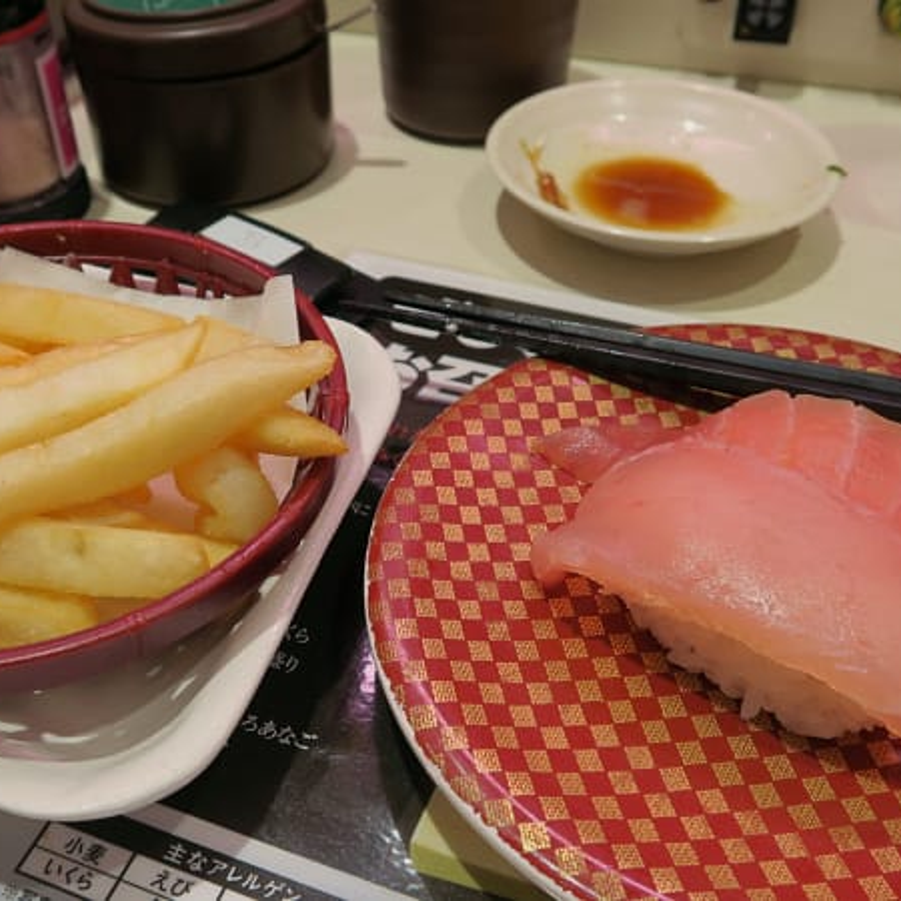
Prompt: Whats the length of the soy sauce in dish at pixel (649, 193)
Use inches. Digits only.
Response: 1.8

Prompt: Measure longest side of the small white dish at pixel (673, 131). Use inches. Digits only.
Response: 4.2

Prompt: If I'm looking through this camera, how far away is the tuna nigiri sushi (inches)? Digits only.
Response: 7.8

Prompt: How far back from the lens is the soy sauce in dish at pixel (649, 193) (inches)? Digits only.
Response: 13.9

